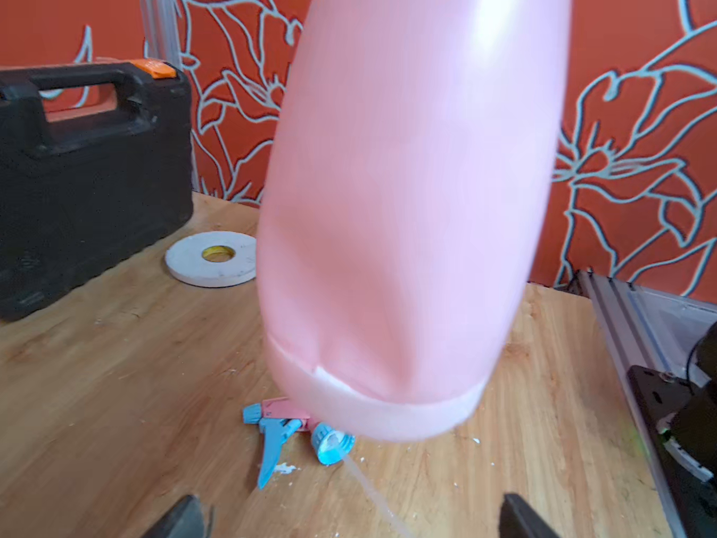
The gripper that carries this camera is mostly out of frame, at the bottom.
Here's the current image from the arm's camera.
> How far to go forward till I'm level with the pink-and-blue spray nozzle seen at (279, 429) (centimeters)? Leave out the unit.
14.7
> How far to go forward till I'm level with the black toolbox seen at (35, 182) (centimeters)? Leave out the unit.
26.4
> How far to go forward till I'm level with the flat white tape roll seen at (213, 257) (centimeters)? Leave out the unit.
38.5
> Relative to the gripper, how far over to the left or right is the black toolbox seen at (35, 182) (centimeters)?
left: 27.9
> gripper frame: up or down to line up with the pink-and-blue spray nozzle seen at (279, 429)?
down
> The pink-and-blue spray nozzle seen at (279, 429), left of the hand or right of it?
left
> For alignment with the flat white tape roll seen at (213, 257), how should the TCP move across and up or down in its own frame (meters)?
left: 0.185; down: 0.067
